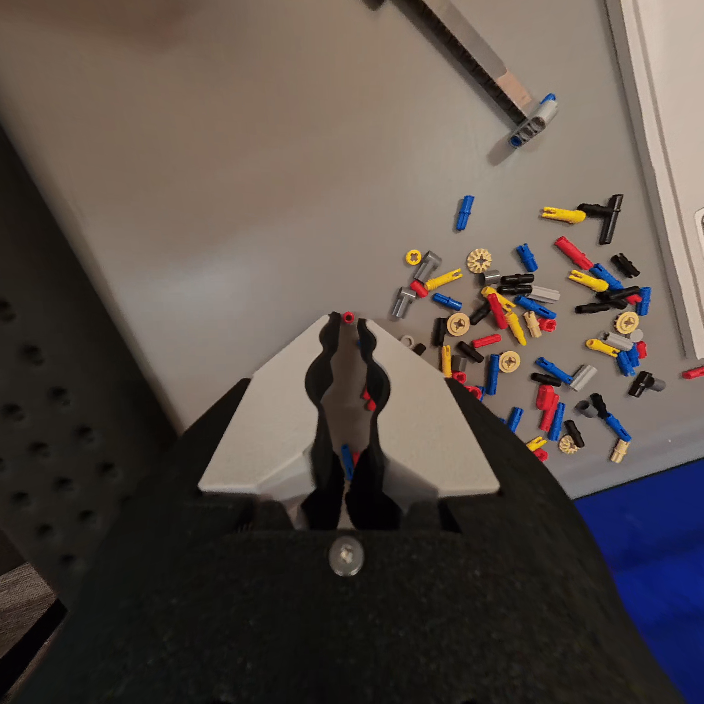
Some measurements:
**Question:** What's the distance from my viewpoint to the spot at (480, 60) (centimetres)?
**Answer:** Estimated at 13.2 centimetres.

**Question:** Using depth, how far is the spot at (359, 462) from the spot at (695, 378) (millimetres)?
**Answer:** Just about 214 millimetres.

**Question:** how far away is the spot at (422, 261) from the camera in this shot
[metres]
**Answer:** About 0.154 metres from the camera.

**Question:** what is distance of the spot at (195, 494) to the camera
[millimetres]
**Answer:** About 63 millimetres from the camera.

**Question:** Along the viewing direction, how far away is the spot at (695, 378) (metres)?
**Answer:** The spot at (695, 378) sits about 0.183 metres away.

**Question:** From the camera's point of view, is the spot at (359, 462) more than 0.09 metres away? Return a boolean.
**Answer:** True

